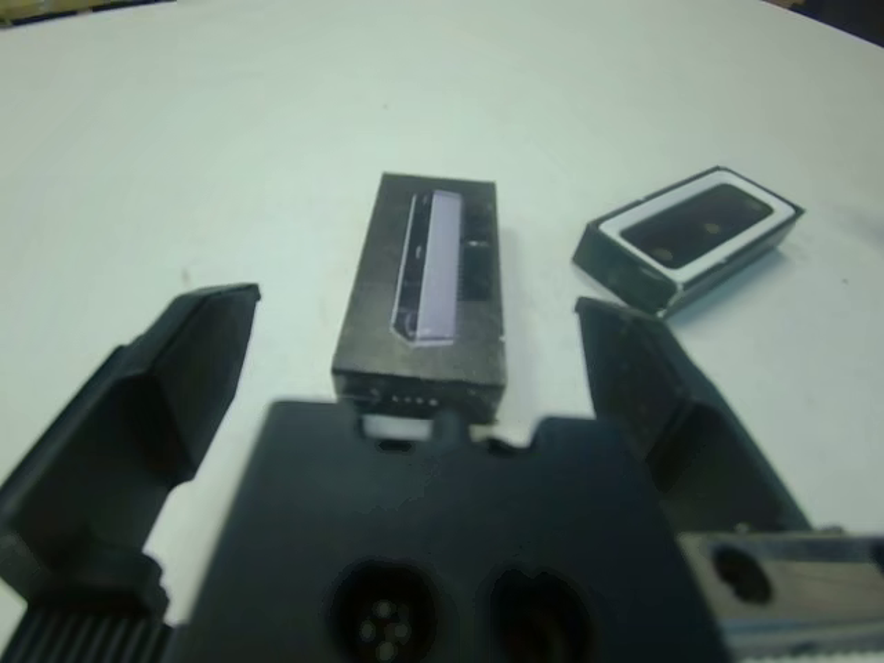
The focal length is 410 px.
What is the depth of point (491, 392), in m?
0.121
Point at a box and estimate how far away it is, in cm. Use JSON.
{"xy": [419, 352], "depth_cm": 12.3}
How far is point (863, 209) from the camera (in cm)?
23.5
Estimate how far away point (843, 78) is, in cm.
39.5
